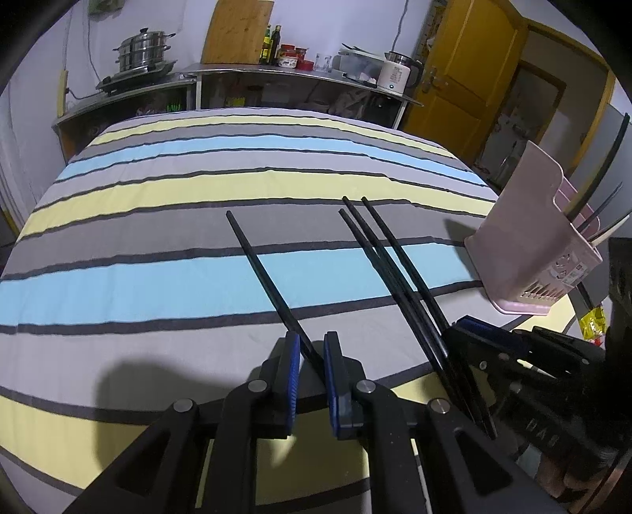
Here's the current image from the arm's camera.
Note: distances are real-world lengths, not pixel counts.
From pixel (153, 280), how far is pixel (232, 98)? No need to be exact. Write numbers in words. One hundred thirty-three centimetres
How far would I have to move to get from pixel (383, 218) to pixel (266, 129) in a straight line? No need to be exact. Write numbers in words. Twenty-two centimetres
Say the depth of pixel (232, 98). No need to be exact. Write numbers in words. One hundred centimetres
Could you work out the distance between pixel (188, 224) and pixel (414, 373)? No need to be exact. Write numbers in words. Nineteen centimetres
